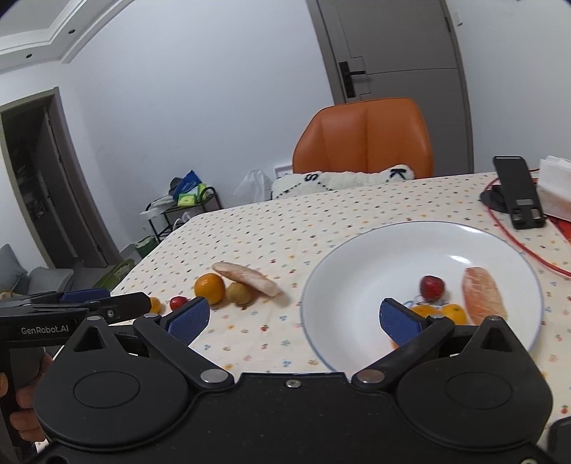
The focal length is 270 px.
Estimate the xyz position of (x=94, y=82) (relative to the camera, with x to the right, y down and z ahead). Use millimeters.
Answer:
(-1894, -1452, 1670)

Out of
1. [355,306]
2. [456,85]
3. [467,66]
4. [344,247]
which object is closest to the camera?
[355,306]

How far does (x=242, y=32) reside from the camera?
4.475 ft

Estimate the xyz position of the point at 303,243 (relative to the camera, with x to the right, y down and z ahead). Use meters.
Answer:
(0.014, 0.011, 0.377)

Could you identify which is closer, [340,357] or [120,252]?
[340,357]

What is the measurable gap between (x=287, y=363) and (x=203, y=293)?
134 millimetres

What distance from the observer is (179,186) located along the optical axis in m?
1.867

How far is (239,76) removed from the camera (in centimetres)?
153.2

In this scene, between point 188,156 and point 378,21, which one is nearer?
point 378,21

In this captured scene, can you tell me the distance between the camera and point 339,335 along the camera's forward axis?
205 mm

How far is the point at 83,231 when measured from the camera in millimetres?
2252

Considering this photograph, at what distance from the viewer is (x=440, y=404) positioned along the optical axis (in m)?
0.042

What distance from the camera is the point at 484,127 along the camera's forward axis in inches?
45.83

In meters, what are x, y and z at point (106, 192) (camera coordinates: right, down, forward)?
(-1.976, -0.460, 2.271)

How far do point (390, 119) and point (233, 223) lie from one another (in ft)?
1.808

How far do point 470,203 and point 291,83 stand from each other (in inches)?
59.39

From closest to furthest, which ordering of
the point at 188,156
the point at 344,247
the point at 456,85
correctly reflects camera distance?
the point at 344,247 < the point at 456,85 < the point at 188,156

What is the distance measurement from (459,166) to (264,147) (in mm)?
1357

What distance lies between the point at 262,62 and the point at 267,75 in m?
0.101

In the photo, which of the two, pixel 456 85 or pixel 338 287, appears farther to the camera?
pixel 456 85

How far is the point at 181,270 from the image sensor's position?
1.315ft

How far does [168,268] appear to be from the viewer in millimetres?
417

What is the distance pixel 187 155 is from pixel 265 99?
75.9cm
